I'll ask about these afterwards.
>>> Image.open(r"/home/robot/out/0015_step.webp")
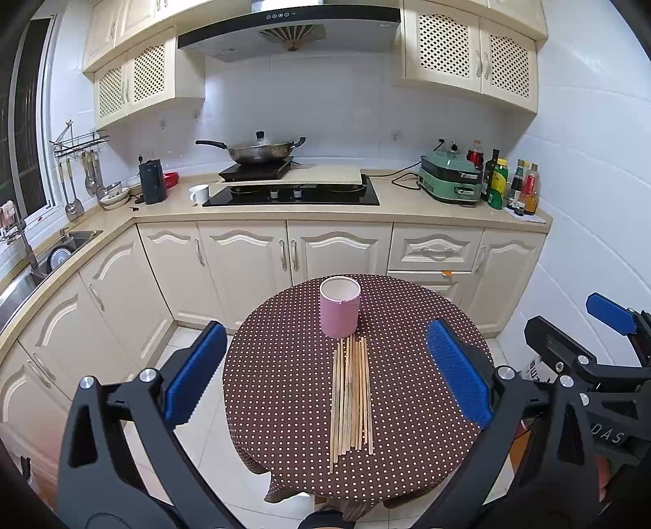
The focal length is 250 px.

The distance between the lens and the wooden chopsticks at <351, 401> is 373 mm.
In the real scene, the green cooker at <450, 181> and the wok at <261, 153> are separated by 815 mm, point to point.
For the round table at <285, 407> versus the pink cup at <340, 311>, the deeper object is the pink cup.
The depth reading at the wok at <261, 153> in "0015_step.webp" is 997 mm.
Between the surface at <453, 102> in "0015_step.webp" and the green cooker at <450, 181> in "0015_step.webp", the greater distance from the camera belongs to the surface at <453, 102> in "0015_step.webp".
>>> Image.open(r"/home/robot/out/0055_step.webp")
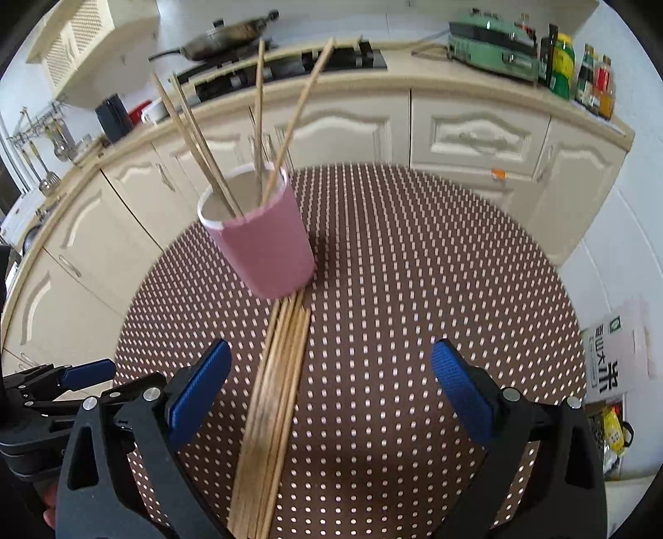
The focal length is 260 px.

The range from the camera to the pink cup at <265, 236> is 187 mm.
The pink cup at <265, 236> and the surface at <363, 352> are 125 mm apart.
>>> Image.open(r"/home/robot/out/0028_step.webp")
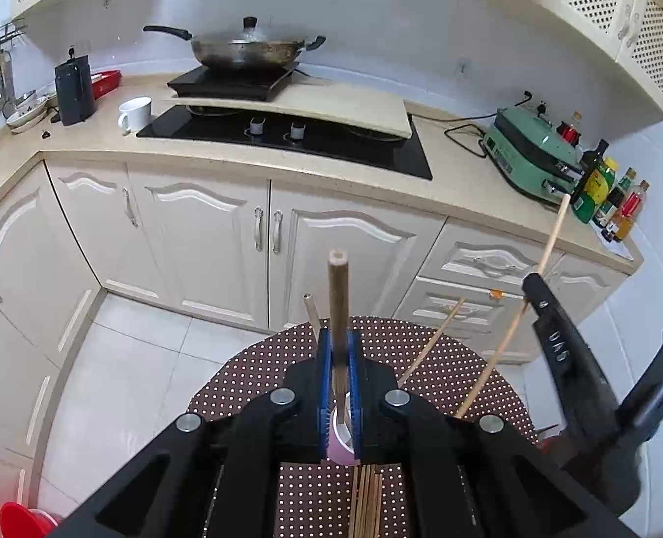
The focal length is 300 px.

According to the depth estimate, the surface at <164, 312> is 1150 mm from the camera.
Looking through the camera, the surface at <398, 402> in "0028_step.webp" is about 73 mm away.
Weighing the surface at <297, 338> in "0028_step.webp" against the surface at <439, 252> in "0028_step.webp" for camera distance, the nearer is the surface at <297, 338> in "0028_step.webp".
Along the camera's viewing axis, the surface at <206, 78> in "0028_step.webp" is 603 mm out.
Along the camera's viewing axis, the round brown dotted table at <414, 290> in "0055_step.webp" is 236 mm out.
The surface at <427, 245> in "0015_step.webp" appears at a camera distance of 947 mm.
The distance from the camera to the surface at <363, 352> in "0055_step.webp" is 210 mm.
